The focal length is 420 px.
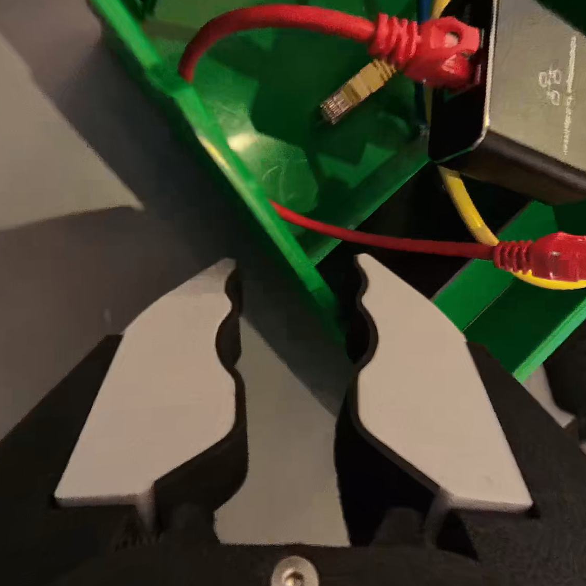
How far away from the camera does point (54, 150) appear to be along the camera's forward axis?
0.529 ft

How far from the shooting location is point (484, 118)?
111 millimetres

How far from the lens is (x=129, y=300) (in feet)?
0.633

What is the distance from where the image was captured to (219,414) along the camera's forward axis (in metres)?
0.075

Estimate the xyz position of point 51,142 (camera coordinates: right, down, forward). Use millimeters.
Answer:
(-92, -58, 160)

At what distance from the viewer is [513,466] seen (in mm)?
67

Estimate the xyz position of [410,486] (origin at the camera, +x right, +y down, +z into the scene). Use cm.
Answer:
(1.8, 3.0, 6.5)

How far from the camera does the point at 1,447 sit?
0.228 feet

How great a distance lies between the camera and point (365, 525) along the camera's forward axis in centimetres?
30.9

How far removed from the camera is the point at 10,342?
0.177m

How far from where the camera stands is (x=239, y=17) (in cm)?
11.6

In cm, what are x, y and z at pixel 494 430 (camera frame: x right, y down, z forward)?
(3.5, 2.4, 7.3)
